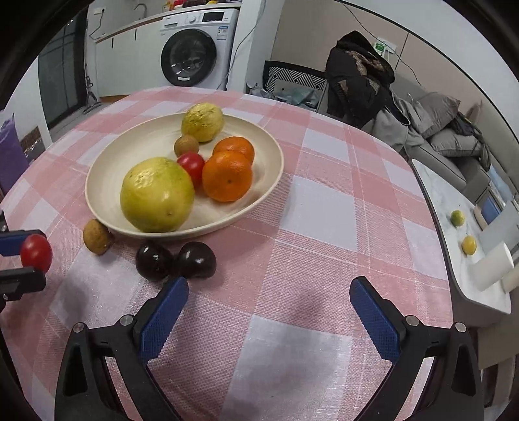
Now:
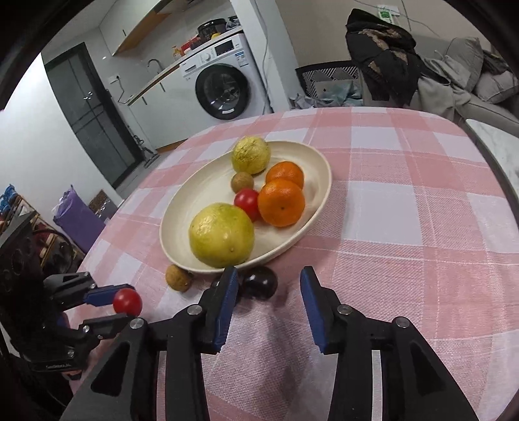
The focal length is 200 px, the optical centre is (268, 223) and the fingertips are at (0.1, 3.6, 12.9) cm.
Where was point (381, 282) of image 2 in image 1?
[316, 278]
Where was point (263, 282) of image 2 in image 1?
[197, 261]
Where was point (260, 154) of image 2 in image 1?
[214, 123]
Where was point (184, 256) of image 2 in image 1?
[106, 212]
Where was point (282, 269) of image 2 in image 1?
[215, 247]
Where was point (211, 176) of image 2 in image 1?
[155, 133]
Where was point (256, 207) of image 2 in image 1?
[200, 173]
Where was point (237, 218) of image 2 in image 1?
[183, 178]
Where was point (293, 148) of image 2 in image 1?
[246, 128]
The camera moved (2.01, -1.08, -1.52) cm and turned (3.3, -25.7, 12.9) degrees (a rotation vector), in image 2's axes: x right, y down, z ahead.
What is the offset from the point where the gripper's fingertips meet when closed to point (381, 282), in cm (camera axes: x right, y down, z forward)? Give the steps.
Match in image 1: (316, 278)
Lens distortion: too large to triangulate
Depth ≈ 12.6 cm
Right of the camera ≈ 8.4 cm
Down from the camera ≈ 4.4 cm
From the fingertips = (right, down, depth) - fingertips = (8.4, 4.4, 12.6) - (0.1, 3.6, 12.9) = (8.3, 0.8, -0.3) cm
Would the fingertips close on that exact spot? no
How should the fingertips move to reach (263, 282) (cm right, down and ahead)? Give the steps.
Match in image 1: (197, 261)
Lens distortion: too large to triangulate
Depth ≈ 13.6 cm
Right of the camera ≈ -0.4 cm
Down from the camera ≈ 4.2 cm
From the fingertips = (right, down, depth) - fingertips = (-0.4, 4.2, 13.6) - (0.1, 3.6, 12.9) = (-0.5, 0.6, 0.7) cm
Would the fingertips close on that exact spot? maybe
